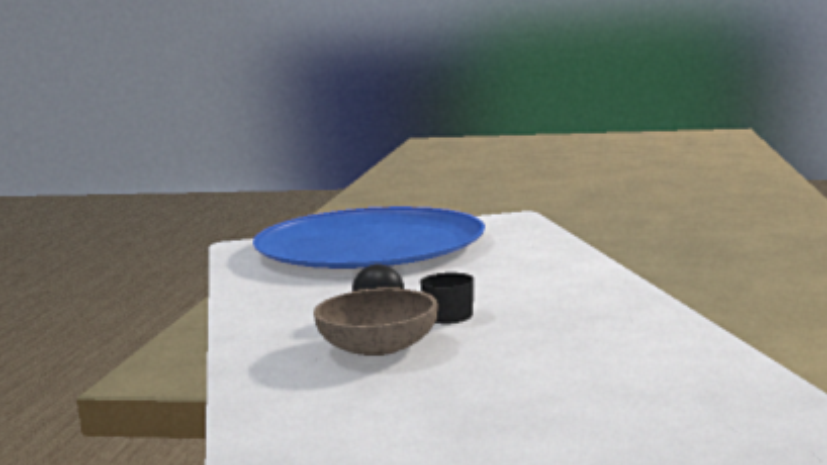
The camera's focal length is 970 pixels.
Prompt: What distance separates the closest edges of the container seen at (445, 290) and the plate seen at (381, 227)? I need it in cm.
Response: 10.8 cm

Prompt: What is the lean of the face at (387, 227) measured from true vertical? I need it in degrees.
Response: 88 deg

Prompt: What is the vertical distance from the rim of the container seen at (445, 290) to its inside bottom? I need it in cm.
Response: 2.5 cm

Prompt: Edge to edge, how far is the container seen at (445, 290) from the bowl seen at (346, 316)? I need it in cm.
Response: 1.5 cm

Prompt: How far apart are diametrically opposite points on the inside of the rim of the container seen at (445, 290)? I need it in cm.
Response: 4.0 cm

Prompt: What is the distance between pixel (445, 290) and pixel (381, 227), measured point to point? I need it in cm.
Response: 33.6 cm

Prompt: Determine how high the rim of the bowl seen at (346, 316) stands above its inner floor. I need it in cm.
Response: 2.7 cm

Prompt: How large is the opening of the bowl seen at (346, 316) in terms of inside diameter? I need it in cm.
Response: 8.3 cm

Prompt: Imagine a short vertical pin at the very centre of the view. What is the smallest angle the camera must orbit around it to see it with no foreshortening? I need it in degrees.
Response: 13 deg

